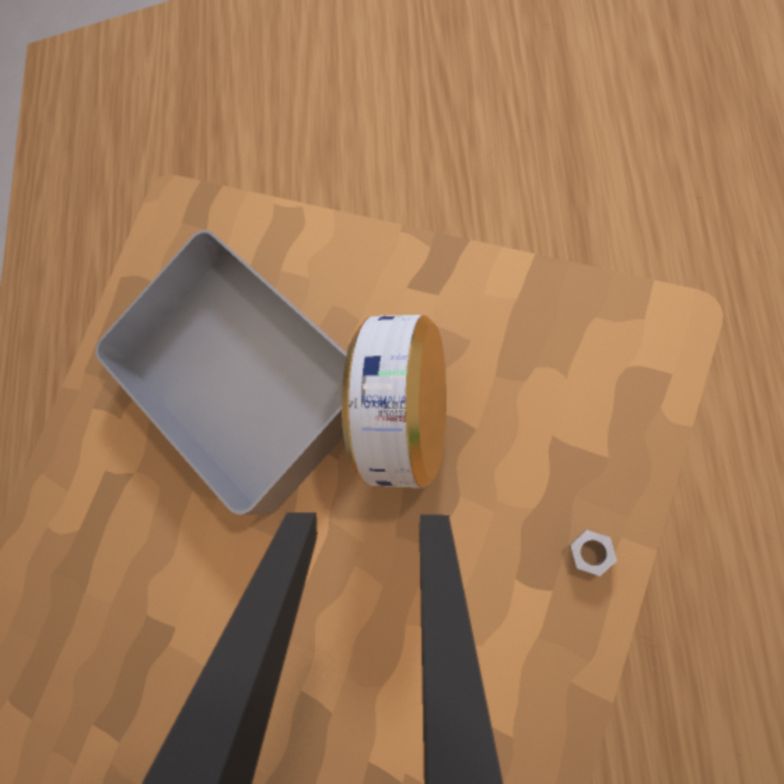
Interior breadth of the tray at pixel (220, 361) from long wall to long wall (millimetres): 102 millimeters
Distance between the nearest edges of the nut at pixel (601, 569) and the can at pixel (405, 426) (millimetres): 74 millimeters
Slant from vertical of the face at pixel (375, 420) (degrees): 66 deg
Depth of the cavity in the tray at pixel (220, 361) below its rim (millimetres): 30 millimeters
